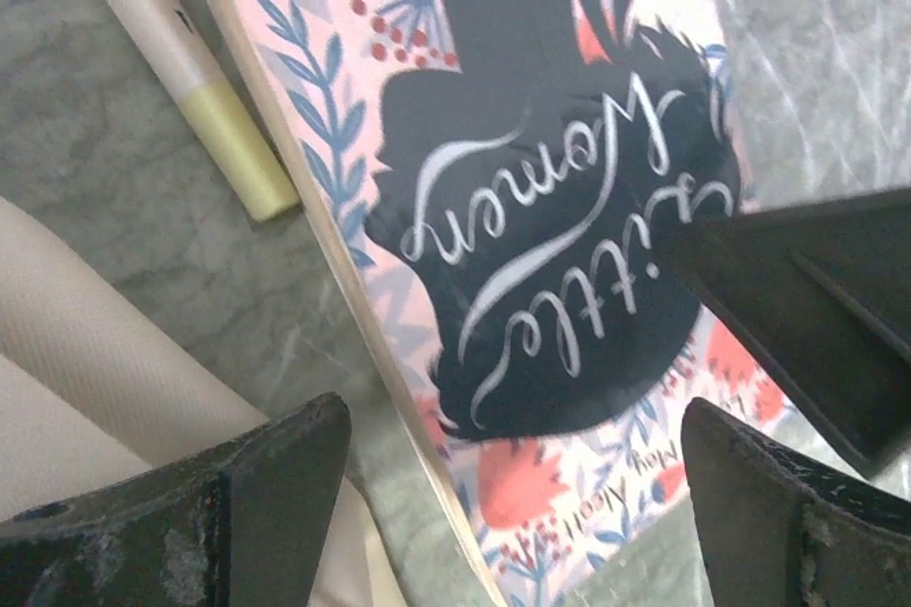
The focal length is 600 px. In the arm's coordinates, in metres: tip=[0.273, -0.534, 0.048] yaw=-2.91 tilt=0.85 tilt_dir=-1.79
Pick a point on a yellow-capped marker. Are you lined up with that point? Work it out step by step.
Yellow-capped marker: at (217, 116)
Where the gripper would land if lowered straight down: (469, 379)
Error right in the image ≈ -0.062 m
Error up in the image ≈ 0.067 m
Image right, in the arm's axes = (cos(yaw), sin(yaw)) = (cos(-2.91), sin(-2.91)) = (-0.973, -0.230)
Image up, in the arm's axes = (-sin(yaw), cos(yaw)) = (0.230, -0.973)
Move = error right × image right + error up × image up = -0.062 × (-0.973, -0.230) + 0.067 × (0.230, -0.973) = (0.076, -0.051) m
New position = tip + move = (0.273, -0.534) + (0.076, -0.051) = (0.349, -0.585) m
Distance to move = √(0.076² + (-0.051)²) = 0.092 m
Lined up (within 0.02 m)? 0.092 ≥ 0.02, so no
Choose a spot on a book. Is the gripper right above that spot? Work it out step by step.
Book: at (562, 276)
Where the gripper would land if lowered straight down: (469, 379)
Error right in the image ≈ 0.014 m
Error up in the image ≈ 0.032 m
Image right, in the arm's axes = (cos(yaw), sin(yaw)) = (cos(-2.91), sin(-2.91)) = (-0.973, -0.230)
Image up, in the arm's axes = (-sin(yaw), cos(yaw)) = (0.230, -0.973)
Move = error right × image right + error up × image up = 0.014 × (-0.973, -0.230) + 0.032 × (0.230, -0.973) = (-0.006, -0.034) m
New position = tip + move = (0.273, -0.534) + (-0.006, -0.034) = (0.267, -0.568) m
Distance to move = √((-0.006)² + (-0.034)²) = 0.035 m
Lined up (within 0.02 m)? 0.035 ≥ 0.02, so no
